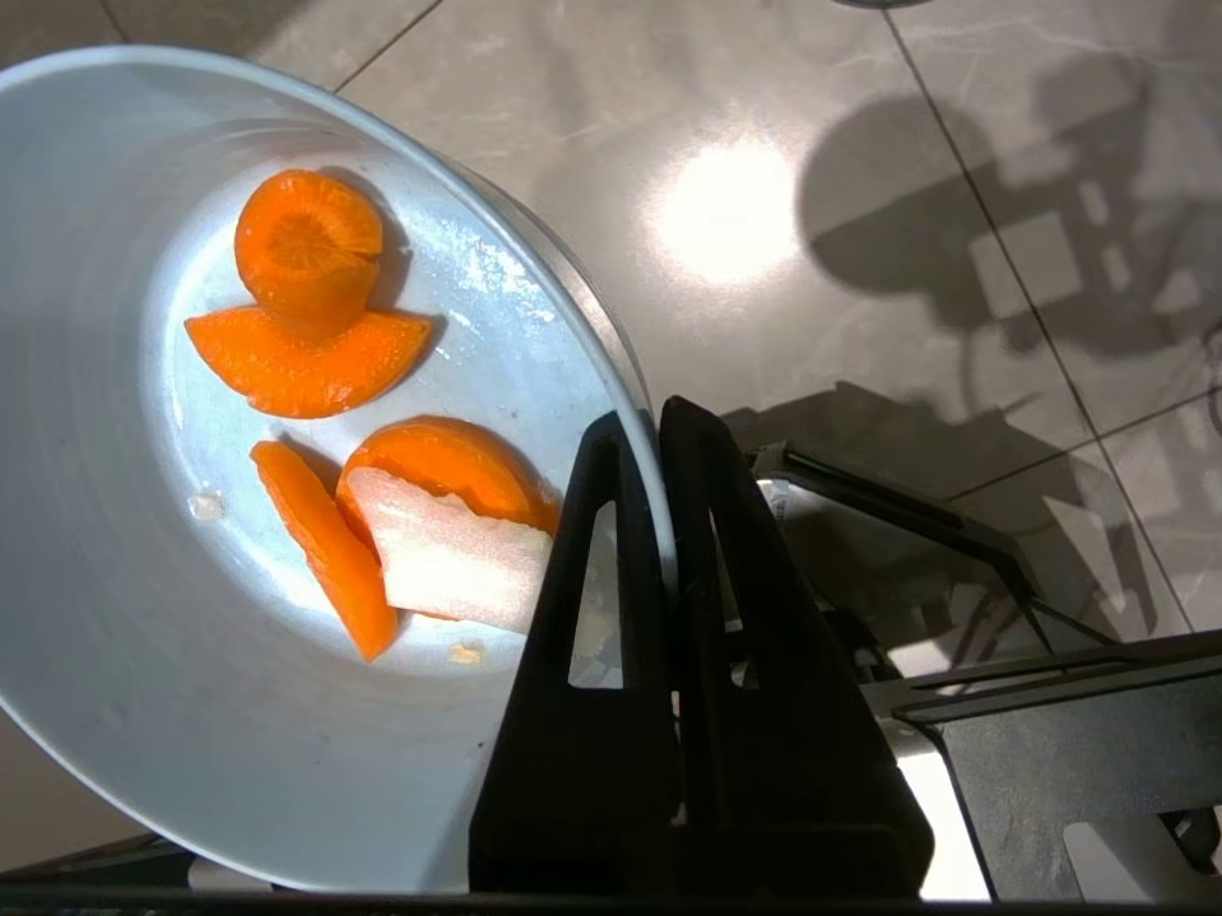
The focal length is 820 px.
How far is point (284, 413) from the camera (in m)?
0.13
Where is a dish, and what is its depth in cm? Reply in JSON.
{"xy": [24, 511], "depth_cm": 12.5}
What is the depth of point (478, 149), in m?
0.76
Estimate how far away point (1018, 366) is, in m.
0.68
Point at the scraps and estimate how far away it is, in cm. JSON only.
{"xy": [317, 357], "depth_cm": 12.5}
